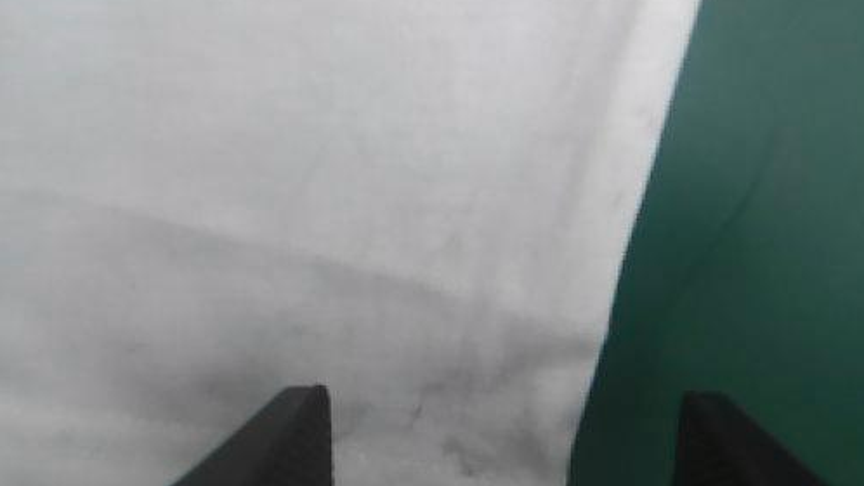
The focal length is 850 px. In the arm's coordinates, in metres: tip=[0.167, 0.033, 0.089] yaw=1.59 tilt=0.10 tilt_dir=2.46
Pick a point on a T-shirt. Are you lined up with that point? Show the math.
T-shirt: at (325, 110)
Where the gripper would land: (497, 399)
Error right in the picture ≈ -0.026 m
Error up in the picture ≈ 0.046 m
Picture right, in the arm's axes = (cos(yaw), sin(yaw)) = (cos(1.59), sin(1.59)) = (-0.019, 1.000)
Picture up, in the arm's axes = (-sin(yaw), cos(yaw)) = (-1.000, -0.019)
Move = error right · picture right + error up · picture up = -0.026 · (-0.019, 1.000) + 0.046 · (-1.000, -0.019) = (-0.046, -0.027) m
Target = tip + move = (0.167, 0.033) + (-0.046, -0.027) = (0.121, 0.006) m
Distance to move = √((-0.046)² + (-0.027)²) = 0.053 m
Lined up (within 0.02 m)? 0.053 ≥ 0.02, so no
